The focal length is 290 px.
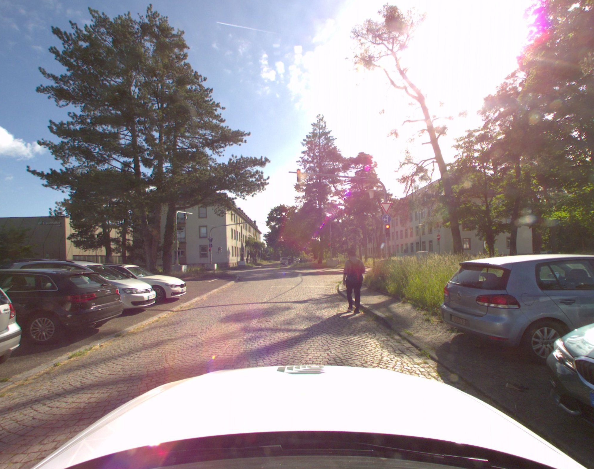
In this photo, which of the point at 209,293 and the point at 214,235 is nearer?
the point at 209,293

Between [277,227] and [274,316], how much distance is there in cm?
5777

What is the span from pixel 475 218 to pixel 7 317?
112ft

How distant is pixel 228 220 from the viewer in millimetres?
53553

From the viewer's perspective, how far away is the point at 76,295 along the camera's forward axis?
18.6 feet

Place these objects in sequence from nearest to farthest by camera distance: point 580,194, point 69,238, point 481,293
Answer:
point 481,293, point 580,194, point 69,238

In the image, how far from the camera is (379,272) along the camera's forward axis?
13.2 meters

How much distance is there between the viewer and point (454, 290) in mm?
4763

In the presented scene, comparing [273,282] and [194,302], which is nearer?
[194,302]

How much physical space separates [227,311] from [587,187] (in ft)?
74.7

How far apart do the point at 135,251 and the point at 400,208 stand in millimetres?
47065

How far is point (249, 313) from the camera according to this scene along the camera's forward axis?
791 cm

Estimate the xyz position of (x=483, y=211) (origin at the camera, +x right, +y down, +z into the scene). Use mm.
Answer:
(16840, -2030, 26336)

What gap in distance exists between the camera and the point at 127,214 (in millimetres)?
18430

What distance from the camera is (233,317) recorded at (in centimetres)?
747

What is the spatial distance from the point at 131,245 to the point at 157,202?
102 ft

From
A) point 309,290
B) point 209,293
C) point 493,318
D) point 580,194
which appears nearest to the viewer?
point 493,318

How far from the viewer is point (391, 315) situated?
6.65 metres

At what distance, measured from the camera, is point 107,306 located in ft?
20.0

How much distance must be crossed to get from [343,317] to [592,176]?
18.9 m

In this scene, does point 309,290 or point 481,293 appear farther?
point 309,290

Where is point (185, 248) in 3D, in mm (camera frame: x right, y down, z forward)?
(-20091, 2565, 51448)

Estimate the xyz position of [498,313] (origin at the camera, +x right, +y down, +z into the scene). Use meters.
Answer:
(2.82, 1.10, 3.97)
